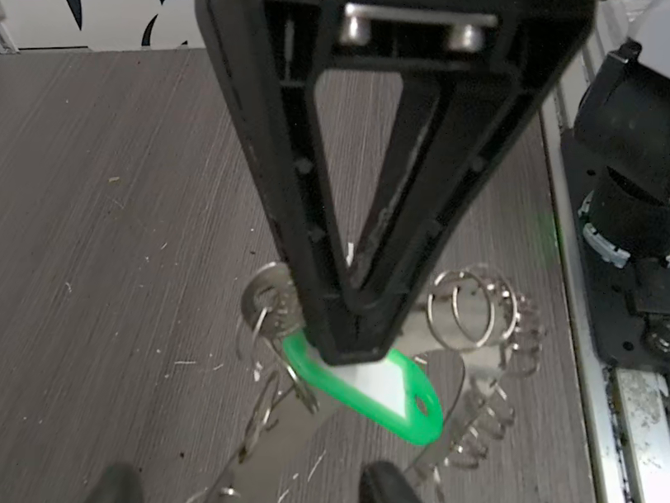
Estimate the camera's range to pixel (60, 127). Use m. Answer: 0.596
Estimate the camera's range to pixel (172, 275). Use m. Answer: 0.465
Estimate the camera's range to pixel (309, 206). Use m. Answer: 0.107
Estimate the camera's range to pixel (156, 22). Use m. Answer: 0.712
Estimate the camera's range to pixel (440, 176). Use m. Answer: 0.116
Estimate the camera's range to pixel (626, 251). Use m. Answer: 0.427
